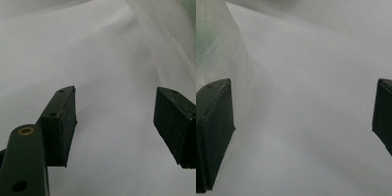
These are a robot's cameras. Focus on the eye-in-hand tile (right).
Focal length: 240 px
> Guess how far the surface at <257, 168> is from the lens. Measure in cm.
Roughly 16.2 cm.
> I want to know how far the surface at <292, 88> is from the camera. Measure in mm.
Roughly 186 mm.
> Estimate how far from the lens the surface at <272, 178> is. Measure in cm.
Roughly 15.7 cm.
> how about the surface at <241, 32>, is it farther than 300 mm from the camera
No.
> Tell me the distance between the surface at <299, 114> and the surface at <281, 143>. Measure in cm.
Roughly 2.5 cm.
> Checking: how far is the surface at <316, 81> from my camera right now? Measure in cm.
Roughly 18.5 cm.
